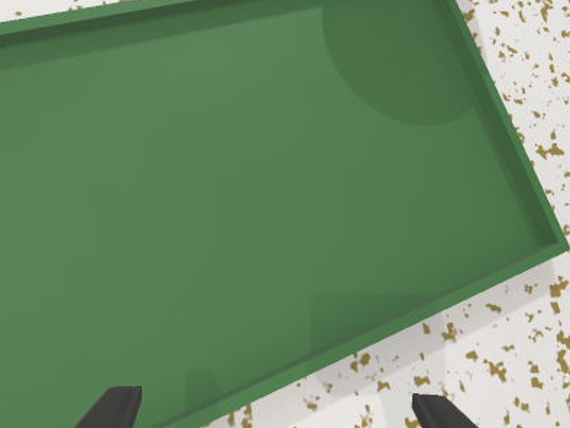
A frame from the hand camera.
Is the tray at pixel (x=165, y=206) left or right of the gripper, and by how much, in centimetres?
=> left: 4.0
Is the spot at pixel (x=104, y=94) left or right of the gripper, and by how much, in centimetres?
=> left: 6.6
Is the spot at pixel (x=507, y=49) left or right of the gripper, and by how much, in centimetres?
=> right: 13.5
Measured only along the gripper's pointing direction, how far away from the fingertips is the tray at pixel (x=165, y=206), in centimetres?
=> 8.1
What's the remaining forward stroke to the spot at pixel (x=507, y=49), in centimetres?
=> 17.0
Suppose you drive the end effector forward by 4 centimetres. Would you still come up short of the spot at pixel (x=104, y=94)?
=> yes
